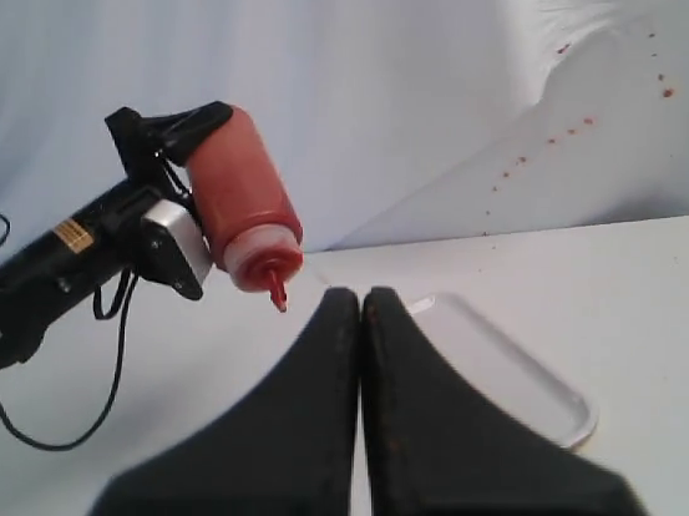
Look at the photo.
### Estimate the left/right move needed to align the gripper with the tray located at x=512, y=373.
Right 140 millimeters

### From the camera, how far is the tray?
524 millimeters

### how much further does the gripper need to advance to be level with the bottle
295 millimeters

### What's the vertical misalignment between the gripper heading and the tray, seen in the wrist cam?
Down 254 millimeters

